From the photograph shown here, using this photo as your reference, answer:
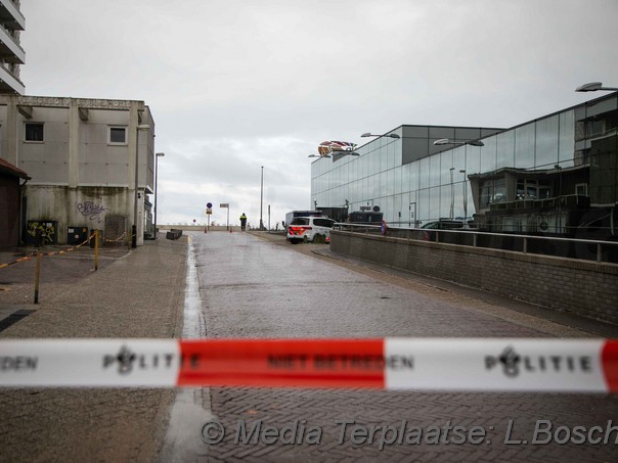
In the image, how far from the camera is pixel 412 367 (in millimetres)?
2873

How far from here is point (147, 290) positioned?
12.6 meters

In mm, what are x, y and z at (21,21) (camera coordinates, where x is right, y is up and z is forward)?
(-28218, 20623, 52295)

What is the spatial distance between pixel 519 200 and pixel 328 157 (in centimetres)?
4172

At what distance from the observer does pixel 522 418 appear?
457 centimetres

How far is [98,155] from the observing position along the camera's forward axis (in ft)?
97.1

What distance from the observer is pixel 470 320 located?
30.3ft

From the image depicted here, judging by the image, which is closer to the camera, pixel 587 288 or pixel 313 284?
pixel 587 288

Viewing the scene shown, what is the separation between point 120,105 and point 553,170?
22359mm

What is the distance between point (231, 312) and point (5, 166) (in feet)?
59.6

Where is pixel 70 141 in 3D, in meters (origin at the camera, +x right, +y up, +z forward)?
(-13.07, 4.93, 29.18)

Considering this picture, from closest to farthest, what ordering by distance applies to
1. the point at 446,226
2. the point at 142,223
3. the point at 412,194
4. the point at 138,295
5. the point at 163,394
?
1. the point at 163,394
2. the point at 138,295
3. the point at 446,226
4. the point at 142,223
5. the point at 412,194

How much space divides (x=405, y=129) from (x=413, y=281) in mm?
28374

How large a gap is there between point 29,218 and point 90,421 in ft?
90.6

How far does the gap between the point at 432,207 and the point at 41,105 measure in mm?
23303

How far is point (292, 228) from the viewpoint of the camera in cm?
3611

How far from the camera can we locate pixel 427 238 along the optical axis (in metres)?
18.1

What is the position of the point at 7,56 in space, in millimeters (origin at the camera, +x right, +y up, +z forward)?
(-29102, 16899, 51334)

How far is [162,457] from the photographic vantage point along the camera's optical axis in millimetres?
3679

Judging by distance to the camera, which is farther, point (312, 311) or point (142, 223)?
point (142, 223)

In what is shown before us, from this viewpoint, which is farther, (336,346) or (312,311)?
(312,311)

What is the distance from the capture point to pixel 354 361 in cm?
290

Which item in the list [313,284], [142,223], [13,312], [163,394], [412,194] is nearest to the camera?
[163,394]
